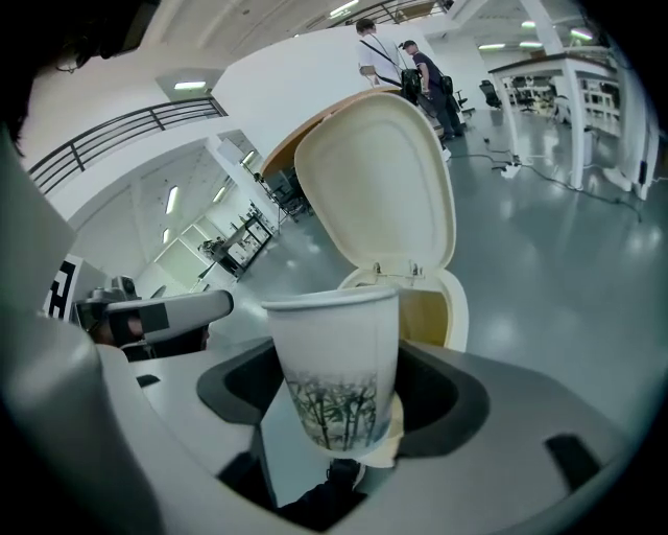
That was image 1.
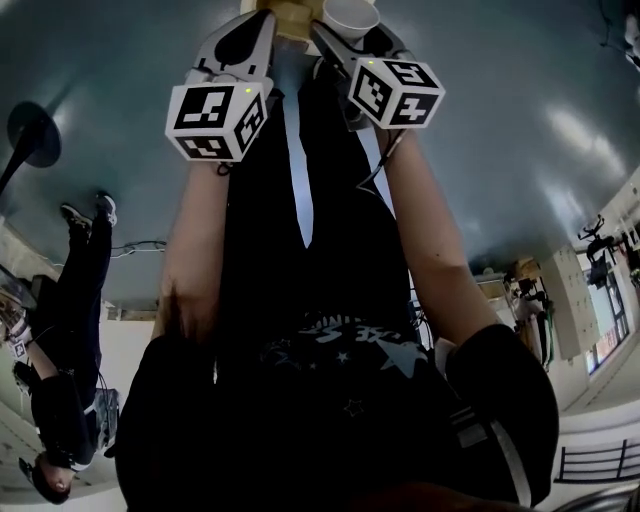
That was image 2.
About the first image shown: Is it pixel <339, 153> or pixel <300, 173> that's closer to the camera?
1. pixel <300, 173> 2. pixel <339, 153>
2.
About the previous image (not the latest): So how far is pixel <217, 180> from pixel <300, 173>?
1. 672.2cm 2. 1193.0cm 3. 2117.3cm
1.
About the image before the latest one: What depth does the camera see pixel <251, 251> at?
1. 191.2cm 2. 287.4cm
2.
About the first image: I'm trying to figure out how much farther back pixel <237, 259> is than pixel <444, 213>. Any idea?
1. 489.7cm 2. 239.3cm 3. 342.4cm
2.
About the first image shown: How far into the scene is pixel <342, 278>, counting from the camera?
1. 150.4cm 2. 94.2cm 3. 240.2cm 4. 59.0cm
2.
